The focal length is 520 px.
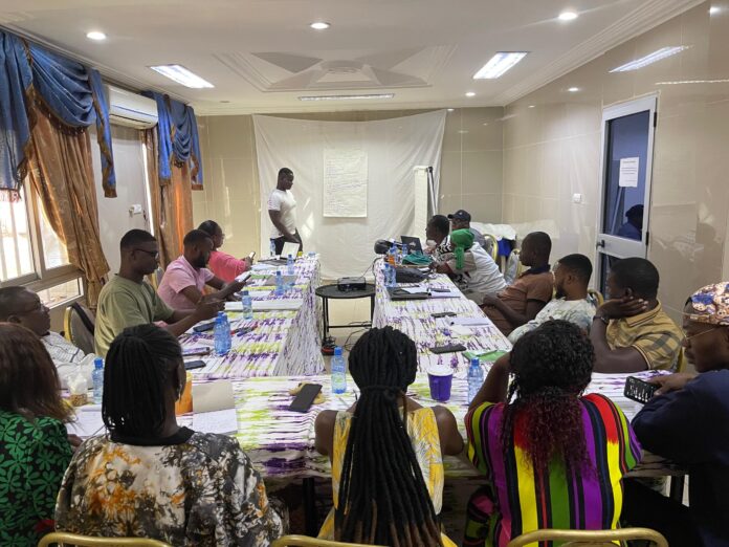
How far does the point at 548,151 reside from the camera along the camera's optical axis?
5543 mm

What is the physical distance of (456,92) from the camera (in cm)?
656

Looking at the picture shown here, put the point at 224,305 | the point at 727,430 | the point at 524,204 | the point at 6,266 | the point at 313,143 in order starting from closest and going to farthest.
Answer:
the point at 727,430 < the point at 224,305 < the point at 6,266 < the point at 524,204 < the point at 313,143

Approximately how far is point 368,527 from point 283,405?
717mm

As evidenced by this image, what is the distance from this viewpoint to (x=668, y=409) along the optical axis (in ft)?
4.49

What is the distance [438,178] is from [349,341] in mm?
3561

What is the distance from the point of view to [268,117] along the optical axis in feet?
25.2

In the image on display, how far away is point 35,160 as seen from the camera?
12.0 ft

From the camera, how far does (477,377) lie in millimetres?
1922

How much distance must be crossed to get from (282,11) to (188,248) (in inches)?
63.8

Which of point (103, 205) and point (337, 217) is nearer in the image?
point (103, 205)

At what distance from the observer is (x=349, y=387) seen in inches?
77.1

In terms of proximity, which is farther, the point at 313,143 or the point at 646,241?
the point at 313,143

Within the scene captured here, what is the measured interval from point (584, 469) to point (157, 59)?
4476 mm

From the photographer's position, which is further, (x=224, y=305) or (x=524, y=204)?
(x=524, y=204)

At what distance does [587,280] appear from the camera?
101 inches

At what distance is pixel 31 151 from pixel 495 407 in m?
3.61

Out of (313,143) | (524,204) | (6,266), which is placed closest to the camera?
(6,266)

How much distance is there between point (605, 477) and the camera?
1227 mm

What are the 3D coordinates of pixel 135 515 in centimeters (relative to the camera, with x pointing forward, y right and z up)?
(113, -50, -52)

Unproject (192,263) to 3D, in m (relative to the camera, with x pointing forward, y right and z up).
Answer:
(3.57, -1.19, 0.07)

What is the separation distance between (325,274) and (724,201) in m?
6.00

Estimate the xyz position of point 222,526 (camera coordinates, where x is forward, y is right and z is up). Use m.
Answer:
(1.15, -0.31, -0.56)
